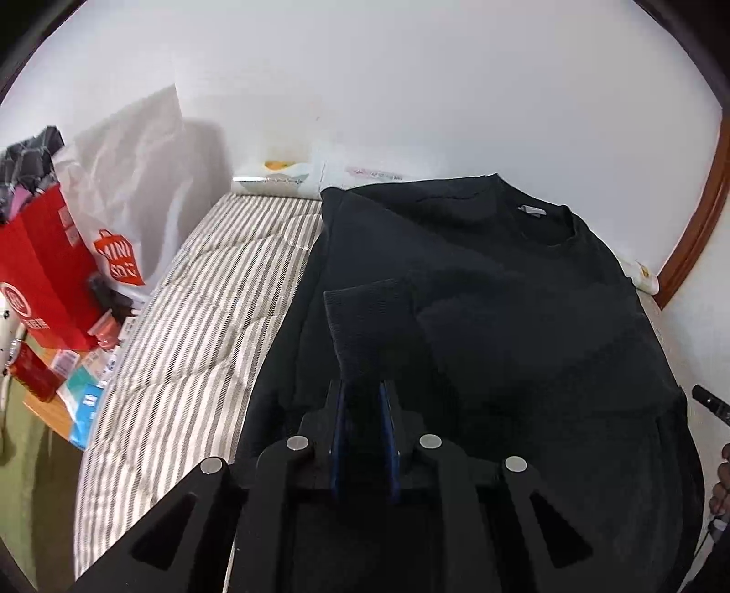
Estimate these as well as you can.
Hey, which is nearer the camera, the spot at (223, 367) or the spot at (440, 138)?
the spot at (223, 367)
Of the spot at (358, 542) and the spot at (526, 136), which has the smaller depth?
the spot at (358, 542)
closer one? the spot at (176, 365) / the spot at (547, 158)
the spot at (176, 365)
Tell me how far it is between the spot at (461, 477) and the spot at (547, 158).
0.440 m
